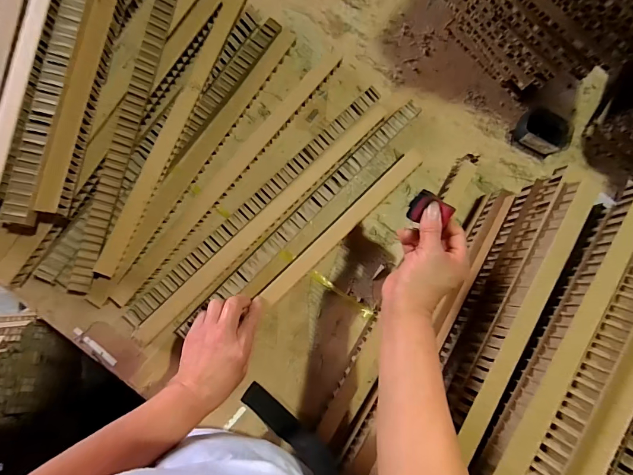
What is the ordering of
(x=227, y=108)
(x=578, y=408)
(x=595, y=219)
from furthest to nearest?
(x=227, y=108)
(x=595, y=219)
(x=578, y=408)

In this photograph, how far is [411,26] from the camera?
2.023 ft

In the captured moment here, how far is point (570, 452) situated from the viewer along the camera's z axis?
33.4 centimetres

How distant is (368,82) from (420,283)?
0.38 meters

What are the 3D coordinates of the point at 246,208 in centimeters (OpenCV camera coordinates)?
(-10.2, -4.3, 52.7)

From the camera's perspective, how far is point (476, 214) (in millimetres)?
566

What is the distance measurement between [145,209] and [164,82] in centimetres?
19.1

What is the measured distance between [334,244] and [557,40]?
425 millimetres

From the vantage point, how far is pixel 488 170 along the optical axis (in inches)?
23.19

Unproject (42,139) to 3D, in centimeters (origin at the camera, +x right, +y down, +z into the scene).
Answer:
(-33.7, -12.1, 44.4)

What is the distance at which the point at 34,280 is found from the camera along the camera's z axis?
50.3cm

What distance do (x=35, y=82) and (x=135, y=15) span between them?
0.605 ft

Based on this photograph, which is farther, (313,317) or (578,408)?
(313,317)

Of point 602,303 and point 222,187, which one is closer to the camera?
point 602,303

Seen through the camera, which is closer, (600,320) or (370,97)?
(600,320)

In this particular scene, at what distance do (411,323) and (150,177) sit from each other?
39.1 centimetres

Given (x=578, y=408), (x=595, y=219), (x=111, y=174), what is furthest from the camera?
(x=111, y=174)

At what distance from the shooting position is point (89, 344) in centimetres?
50.7

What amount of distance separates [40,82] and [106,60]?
0.279 ft

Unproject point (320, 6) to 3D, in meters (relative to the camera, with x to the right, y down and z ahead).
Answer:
(0.007, -0.388, 0.606)

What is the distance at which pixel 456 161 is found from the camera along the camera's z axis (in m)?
0.58

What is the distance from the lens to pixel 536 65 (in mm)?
548

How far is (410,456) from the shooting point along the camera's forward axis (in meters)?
0.32
